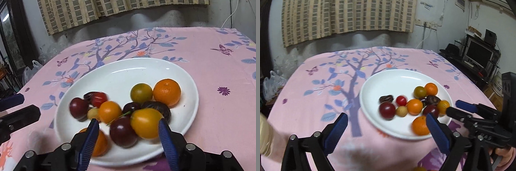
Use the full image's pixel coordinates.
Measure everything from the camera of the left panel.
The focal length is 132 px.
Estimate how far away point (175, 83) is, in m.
0.199
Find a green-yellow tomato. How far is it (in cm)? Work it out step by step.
Position in the image: (141, 93)
Opposite edges: (130, 93), (152, 93)
Size in the image = 152 - 130 = 22 px
True size ≈ 3.6 cm
Distance = focal length × true size / size in the image = 132 × 3.6 / 22 = 21.6 cm
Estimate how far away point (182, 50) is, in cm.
36.0
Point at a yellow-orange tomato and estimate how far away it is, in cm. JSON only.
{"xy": [145, 123], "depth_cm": 14.4}
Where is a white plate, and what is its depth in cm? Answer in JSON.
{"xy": [120, 79], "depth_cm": 30.2}
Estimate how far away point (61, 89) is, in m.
0.347
